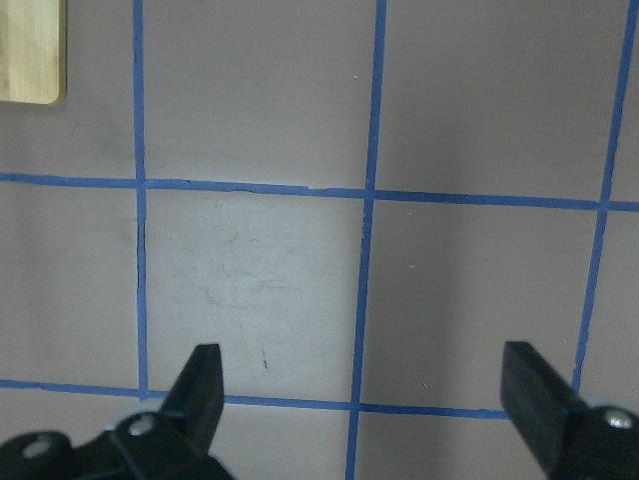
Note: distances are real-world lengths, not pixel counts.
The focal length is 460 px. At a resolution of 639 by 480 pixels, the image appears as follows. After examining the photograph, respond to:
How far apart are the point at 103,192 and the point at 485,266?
41.1 centimetres

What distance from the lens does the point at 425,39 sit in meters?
0.47

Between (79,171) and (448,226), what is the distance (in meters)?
0.39

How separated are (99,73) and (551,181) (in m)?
0.48

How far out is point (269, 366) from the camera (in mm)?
505

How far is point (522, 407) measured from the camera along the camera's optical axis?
12.9 centimetres

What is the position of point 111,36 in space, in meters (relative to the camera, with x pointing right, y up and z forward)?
(-0.216, 0.210, 0.473)

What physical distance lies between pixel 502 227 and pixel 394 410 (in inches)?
8.96

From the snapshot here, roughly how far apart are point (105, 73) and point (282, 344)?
338mm

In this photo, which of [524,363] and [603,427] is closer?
[603,427]

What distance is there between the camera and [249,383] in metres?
0.51

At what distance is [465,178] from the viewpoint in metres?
0.48

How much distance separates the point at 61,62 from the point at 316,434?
1.555 ft

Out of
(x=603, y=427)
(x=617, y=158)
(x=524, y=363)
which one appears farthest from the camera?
(x=617, y=158)

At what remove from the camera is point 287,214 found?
48.8 cm

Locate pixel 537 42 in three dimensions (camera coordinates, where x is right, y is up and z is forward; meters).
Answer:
(0.216, 0.200, 0.464)

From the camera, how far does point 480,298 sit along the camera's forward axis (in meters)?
0.49

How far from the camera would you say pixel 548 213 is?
0.48m

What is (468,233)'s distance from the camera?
0.48 metres

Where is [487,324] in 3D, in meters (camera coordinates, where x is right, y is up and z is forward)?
(0.176, -0.088, 0.492)

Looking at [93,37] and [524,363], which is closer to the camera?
[524,363]

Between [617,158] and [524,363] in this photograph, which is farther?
[617,158]

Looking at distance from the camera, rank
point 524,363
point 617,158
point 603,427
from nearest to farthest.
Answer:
point 603,427 < point 524,363 < point 617,158
